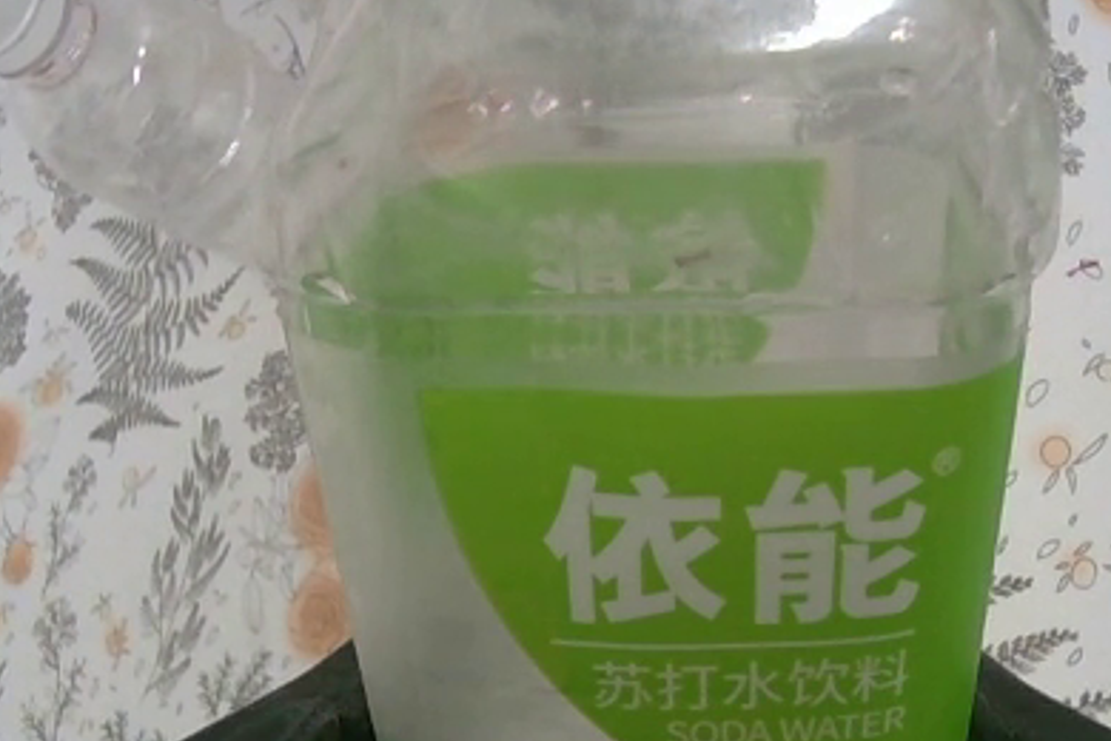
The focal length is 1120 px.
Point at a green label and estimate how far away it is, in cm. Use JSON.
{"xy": [747, 577], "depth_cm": 7.7}
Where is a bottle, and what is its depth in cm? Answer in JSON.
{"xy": [141, 92], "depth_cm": 31.2}
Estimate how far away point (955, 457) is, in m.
0.074
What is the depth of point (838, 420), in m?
0.071
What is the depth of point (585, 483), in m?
0.074
